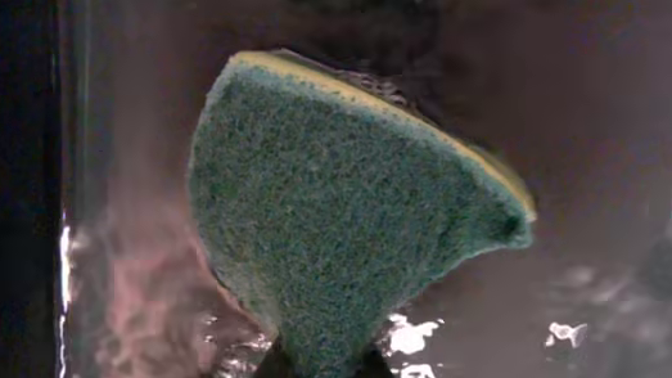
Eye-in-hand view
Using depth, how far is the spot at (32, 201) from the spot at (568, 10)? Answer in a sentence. They're about 12.0 cm apart.
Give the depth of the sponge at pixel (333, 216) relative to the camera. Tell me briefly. 7.6 cm, roughly.
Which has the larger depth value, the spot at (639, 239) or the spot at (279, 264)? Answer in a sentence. It's the spot at (639, 239).
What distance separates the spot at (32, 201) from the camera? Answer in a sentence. Its depth is about 8.8 cm.
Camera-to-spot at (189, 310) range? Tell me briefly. Approximately 10.5 cm.
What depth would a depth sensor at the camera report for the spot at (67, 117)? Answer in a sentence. That's 9.1 cm.
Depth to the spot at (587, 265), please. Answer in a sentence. It's roughly 10.2 cm from the lens.
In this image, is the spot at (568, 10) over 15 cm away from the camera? No.
